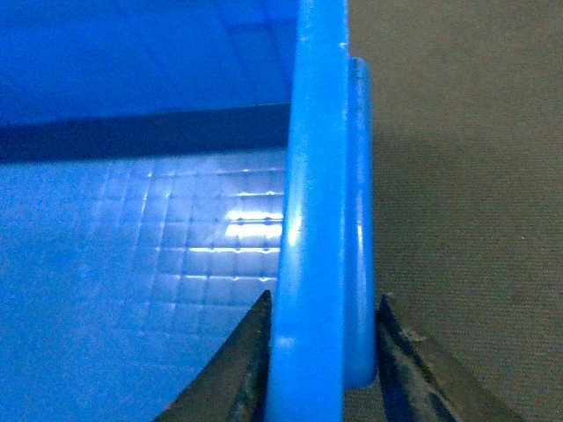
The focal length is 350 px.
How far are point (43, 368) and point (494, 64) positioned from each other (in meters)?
0.419

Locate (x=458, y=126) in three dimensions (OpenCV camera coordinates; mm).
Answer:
(134, -72, 274)

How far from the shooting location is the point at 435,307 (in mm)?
225

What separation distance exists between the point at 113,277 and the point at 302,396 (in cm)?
24.3

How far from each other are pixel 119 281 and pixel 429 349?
0.246 metres

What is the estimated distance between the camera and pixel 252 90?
0.278 meters

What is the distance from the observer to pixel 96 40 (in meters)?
0.239

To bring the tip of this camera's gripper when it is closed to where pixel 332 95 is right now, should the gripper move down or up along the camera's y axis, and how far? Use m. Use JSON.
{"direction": "up", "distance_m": 0.054}

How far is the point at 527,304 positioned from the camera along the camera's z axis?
216 mm

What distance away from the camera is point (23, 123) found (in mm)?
337

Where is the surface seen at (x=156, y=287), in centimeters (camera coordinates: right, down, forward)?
(-9.5, 5.0, 25.8)

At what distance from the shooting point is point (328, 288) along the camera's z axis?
7.2 centimetres

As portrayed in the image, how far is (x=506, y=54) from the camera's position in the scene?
0.295m

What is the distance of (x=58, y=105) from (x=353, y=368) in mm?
342

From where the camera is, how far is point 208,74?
0.867 ft

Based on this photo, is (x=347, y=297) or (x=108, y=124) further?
(x=108, y=124)

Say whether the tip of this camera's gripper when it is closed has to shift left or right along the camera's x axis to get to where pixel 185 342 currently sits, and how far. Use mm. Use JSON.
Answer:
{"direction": "left", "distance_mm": 77}

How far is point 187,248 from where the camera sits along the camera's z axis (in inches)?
10.47

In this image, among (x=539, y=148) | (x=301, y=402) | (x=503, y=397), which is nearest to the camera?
(x=301, y=402)

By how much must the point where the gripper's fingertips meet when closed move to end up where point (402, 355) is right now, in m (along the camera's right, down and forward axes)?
(0.017, 0.008, -0.022)

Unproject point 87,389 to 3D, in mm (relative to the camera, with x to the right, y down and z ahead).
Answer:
(-134, 115, 240)

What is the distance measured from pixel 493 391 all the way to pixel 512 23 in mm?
300

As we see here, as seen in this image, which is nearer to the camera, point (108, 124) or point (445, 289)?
point (445, 289)

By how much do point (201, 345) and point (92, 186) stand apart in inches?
6.74

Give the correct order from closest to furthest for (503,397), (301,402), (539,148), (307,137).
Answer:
1. (301,402)
2. (307,137)
3. (503,397)
4. (539,148)

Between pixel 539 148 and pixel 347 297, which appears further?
pixel 539 148

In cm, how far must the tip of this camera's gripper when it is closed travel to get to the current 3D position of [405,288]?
15.0
